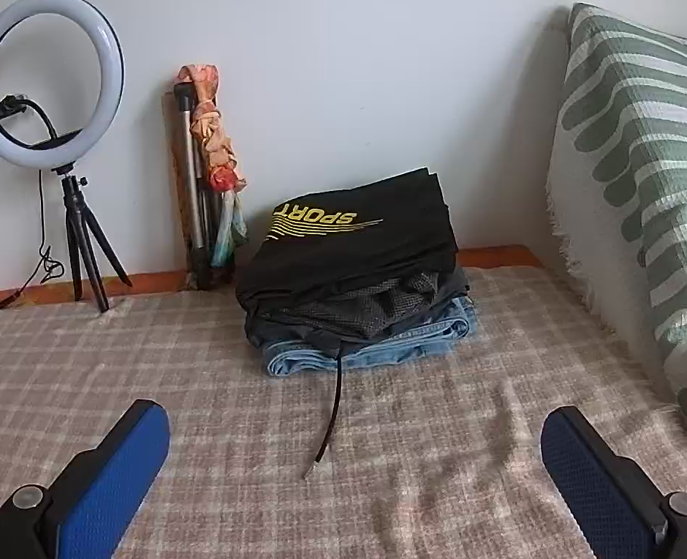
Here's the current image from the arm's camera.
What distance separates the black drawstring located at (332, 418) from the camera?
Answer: ~42.4 cm
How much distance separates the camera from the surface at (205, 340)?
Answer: ~54.6 cm
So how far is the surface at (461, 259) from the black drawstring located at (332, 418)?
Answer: ~39.6 cm
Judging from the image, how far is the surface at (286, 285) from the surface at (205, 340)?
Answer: ~15.3 cm
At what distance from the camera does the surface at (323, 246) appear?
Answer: ~50.9 cm
